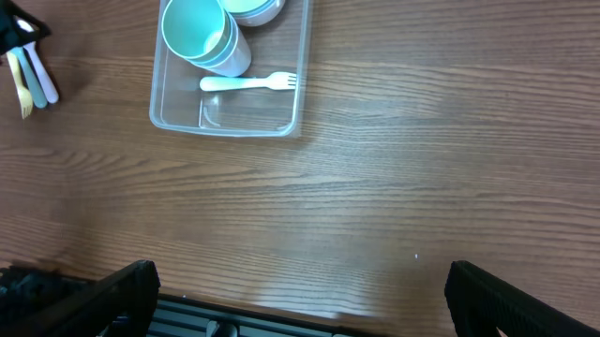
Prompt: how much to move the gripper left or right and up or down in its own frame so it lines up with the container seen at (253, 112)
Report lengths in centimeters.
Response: Left: 6.7 centimeters, then down: 4.2 centimeters.

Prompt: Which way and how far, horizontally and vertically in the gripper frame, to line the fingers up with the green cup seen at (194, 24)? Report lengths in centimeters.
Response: Left: 12.8 centimeters, then up: 7.6 centimeters.

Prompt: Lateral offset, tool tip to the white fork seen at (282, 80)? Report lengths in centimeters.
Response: Left: 2.3 centimeters.

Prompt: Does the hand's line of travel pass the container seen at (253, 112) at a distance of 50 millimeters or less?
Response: No.

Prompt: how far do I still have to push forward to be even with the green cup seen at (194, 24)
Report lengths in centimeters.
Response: About 33.5 centimeters.

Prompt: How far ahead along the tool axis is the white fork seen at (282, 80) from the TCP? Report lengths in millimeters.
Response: About 366 millimeters.

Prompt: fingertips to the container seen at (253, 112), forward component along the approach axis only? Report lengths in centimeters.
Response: About 37.0 centimeters.

